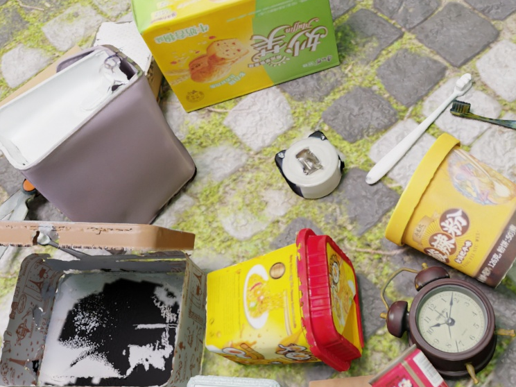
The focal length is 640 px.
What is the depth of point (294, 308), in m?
0.54
